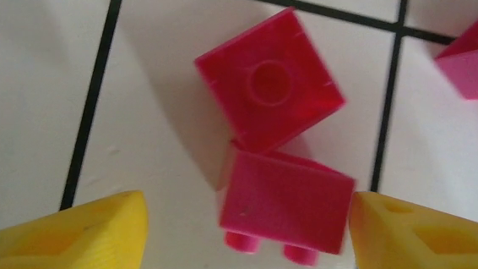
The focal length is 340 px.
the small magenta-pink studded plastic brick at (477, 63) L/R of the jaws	right
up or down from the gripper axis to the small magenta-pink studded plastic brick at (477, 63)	up
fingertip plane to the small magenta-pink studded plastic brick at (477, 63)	3 cm
